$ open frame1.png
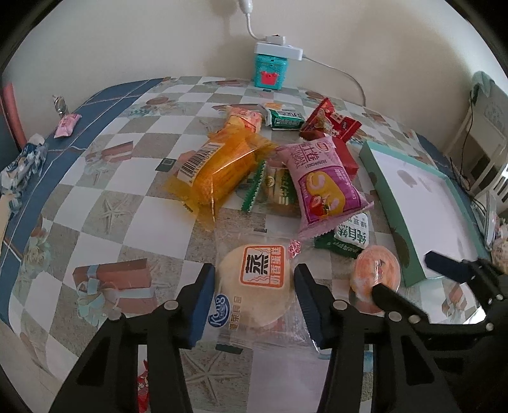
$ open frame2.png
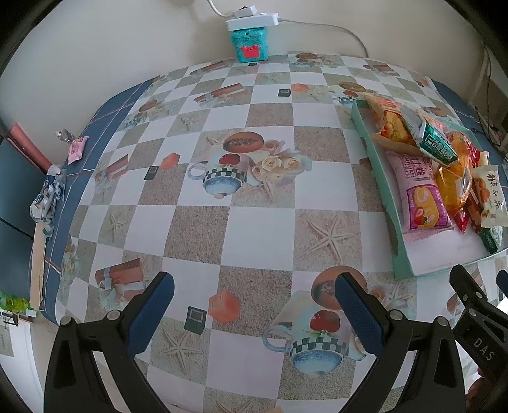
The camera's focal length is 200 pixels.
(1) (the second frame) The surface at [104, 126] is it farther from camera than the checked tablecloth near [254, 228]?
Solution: yep
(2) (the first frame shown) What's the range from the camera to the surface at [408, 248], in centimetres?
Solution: 16.6
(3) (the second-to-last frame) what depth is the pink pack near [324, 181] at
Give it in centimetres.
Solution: 15.3
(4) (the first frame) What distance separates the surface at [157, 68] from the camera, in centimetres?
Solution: 41.1
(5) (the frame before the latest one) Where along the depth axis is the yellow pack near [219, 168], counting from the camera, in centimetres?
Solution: 16.7
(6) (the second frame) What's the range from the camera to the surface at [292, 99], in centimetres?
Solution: 26.5
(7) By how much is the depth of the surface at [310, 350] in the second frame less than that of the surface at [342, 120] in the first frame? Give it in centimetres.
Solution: 10.1
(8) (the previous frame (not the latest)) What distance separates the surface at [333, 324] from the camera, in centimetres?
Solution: 6.7
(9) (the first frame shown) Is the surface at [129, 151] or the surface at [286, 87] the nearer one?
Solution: surface at [129, 151]
